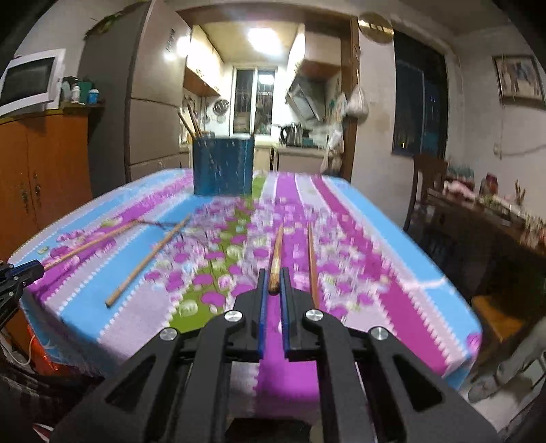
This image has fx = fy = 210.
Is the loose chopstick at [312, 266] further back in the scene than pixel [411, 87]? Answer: No
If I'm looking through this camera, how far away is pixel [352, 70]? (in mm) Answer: 1243 mm
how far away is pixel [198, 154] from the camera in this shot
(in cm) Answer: 44.5 cm
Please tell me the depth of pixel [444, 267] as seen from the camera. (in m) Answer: 1.307 m
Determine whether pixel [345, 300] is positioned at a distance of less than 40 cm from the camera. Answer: Yes
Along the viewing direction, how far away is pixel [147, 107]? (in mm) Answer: 852 mm
